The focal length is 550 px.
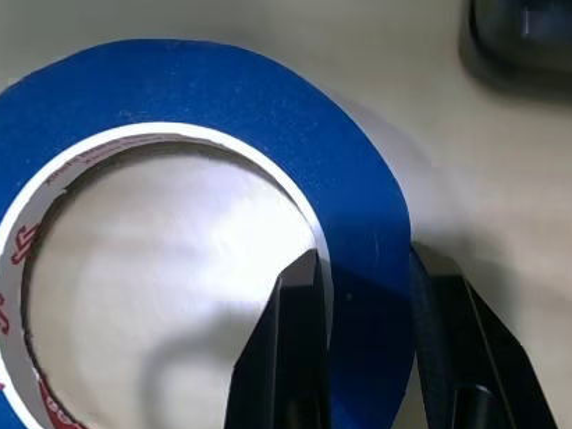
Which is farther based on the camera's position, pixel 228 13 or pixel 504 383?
pixel 228 13

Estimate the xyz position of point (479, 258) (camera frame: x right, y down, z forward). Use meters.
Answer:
(0.056, 0.013, 0.155)

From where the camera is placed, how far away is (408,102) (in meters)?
0.163

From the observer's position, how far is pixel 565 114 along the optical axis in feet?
0.523

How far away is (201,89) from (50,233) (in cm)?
6.5

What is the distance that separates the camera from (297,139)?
0.455 feet

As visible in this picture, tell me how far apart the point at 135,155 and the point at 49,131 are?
0.028 metres

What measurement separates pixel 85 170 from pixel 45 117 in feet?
0.074

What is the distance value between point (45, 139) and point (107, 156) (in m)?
0.023

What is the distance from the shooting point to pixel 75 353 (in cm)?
16.4

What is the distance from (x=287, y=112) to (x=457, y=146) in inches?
2.16

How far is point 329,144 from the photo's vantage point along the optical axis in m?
0.138

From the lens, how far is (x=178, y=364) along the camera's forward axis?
16.2 cm

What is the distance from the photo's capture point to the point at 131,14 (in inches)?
6.61

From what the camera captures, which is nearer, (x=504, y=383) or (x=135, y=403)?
(x=504, y=383)

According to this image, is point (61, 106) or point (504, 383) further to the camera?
point (61, 106)

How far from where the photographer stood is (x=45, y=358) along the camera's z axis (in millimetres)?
164

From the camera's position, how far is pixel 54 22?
16.8cm

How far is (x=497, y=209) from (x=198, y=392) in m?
0.103

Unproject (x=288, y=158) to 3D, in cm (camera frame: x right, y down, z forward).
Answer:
(0.1, -1.4, 13.8)

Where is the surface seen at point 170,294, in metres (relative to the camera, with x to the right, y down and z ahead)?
(-0.033, 0.024, 0.164)
